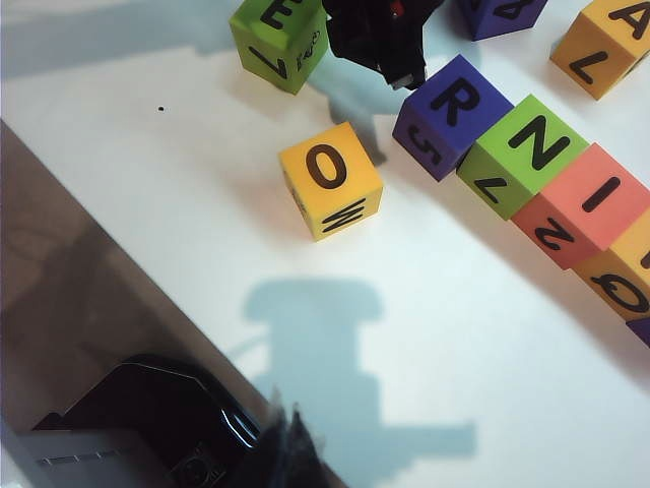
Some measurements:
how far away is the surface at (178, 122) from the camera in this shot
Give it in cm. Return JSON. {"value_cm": 34.9}
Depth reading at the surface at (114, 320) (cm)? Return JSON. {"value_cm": 109.4}
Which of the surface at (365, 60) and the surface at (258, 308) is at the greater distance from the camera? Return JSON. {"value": "surface at (258, 308)"}
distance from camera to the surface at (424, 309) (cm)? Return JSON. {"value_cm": 31.0}
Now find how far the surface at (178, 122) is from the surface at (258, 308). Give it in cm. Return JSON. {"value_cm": 15.5}
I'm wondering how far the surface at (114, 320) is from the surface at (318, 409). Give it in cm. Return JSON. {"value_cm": 94.8}
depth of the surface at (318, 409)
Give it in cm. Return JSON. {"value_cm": 29.5}
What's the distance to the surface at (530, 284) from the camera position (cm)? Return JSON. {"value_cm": 31.4}
